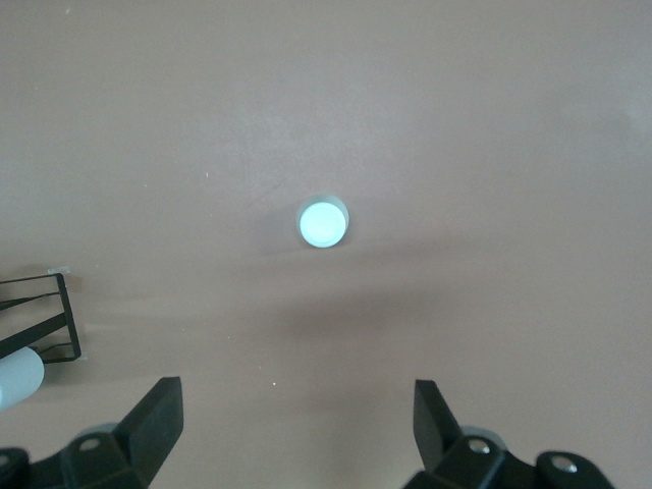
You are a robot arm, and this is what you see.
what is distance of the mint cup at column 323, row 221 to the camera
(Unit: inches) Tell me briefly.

Maybe 19.2 inches.

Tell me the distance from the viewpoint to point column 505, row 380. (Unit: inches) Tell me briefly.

About 23.4 inches from the camera.

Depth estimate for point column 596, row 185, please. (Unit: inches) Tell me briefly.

Approximately 22.0 inches.

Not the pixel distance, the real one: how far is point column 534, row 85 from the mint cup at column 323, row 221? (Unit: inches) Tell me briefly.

Around 13.9 inches.

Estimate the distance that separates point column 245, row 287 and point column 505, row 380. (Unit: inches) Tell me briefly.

roughly 16.4 inches

